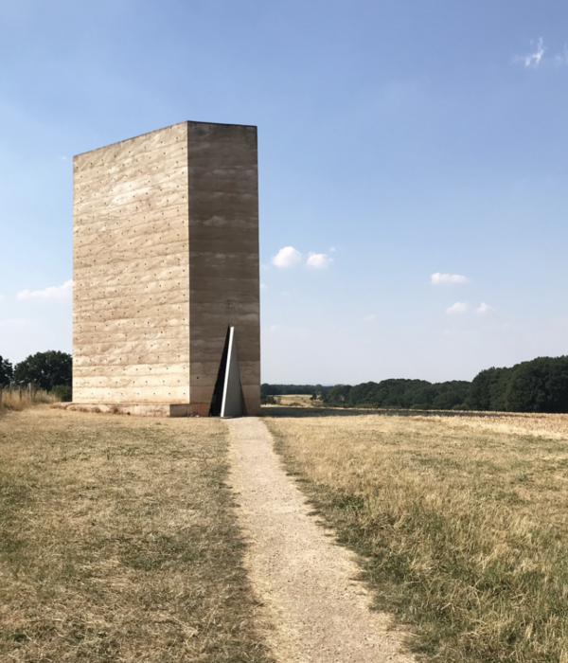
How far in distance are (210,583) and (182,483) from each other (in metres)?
5.57

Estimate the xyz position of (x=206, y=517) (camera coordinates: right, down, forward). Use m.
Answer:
(-1.21, 2.91, 8.87)

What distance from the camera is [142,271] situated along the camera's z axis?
33.9 metres

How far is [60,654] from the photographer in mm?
4613

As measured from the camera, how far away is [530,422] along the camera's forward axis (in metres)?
28.3

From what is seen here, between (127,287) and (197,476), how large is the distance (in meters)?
24.3

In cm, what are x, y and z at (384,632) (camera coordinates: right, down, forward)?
(91, 270, 509)

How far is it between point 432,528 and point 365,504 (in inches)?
59.5

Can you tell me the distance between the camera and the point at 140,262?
34062 mm

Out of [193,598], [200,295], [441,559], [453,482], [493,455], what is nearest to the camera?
[193,598]

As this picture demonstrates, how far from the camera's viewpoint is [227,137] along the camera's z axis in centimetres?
3284

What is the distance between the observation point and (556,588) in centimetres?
618

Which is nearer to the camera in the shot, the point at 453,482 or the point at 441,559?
the point at 441,559

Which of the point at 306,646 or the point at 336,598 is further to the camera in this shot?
the point at 336,598

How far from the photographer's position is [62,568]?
21.4ft

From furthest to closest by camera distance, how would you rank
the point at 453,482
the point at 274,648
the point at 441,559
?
the point at 453,482, the point at 441,559, the point at 274,648

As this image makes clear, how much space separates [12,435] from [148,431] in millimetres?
4768

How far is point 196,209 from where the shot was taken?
32.2 metres

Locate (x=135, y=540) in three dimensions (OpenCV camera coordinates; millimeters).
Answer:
(-2011, 2833, 7684)

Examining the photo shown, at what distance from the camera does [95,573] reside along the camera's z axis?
6.40 m

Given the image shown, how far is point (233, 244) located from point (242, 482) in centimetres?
2222

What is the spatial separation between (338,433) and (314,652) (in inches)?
643

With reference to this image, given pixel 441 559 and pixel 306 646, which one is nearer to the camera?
pixel 306 646
